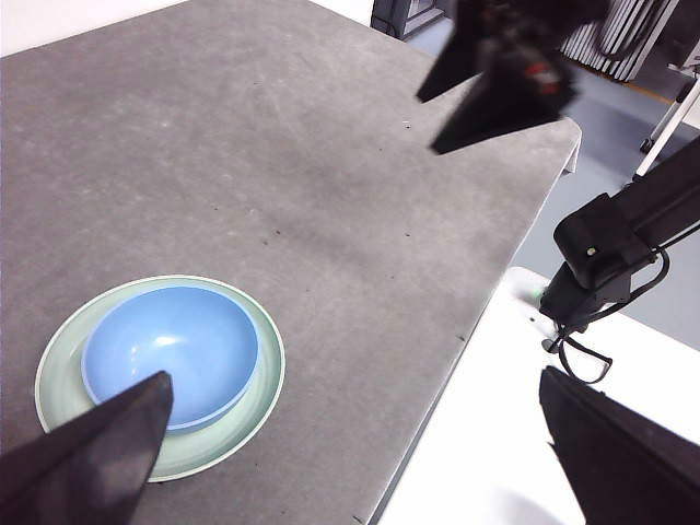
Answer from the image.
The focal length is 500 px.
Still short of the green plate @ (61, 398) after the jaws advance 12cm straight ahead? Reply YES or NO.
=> YES
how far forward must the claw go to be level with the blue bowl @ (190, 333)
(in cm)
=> Still 31.6cm.
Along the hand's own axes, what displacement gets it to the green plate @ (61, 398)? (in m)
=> The gripper should go 0.241m to the left, 0.173m down and 0.234m forward.
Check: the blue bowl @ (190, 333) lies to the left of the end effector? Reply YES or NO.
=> YES
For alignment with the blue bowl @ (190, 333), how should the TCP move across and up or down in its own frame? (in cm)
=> In the end effector's frame, pointing the fingers straight at the blue bowl @ (190, 333) calls for a shift of 16.1cm to the left and 15.7cm down.
